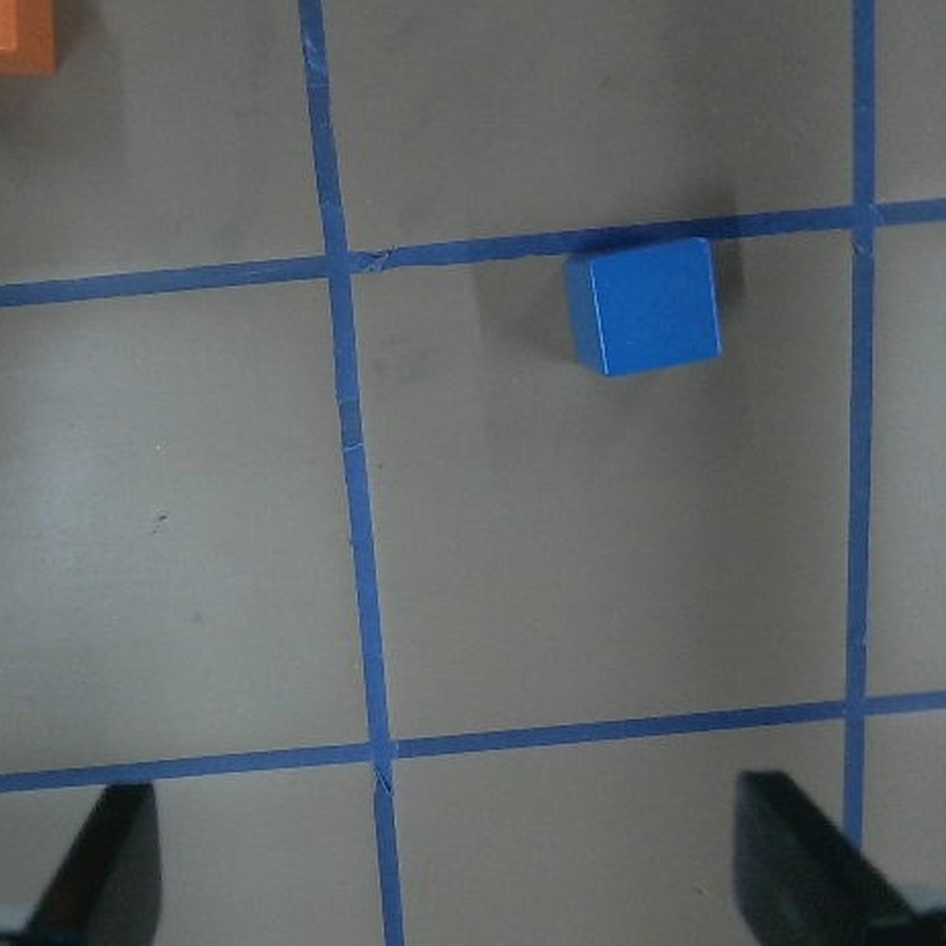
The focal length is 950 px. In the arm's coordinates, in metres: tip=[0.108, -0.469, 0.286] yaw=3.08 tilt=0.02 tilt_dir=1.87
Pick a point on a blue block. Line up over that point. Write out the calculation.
Blue block: at (644, 301)
Where the gripper would land: (391, 496)
Gap right in the image ≈ 0.102 m
Gap up in the image ≈ 0.087 m
Image right, in the arm's axes = (cos(yaw), sin(yaw)) = (cos(3.08), sin(3.08)) = (-0.998, 0.062)
Image up, in the arm's axes = (-sin(yaw), cos(yaw)) = (-0.062, -0.998)
Move = gap right × image right + gap up × image up = 0.102 × (-0.998, 0.062) + 0.087 × (-0.062, -0.998) = (-0.107, -0.081) m
Target = tip + move = (0.108, -0.469) + (-0.107, -0.081) = (0.001, -0.550) m
Distance to move = √((-0.107)² + (-0.081)²) = 0.134 m
Lined up before moving (within 0.02 m)? 0.134 ≥ 0.02, so no
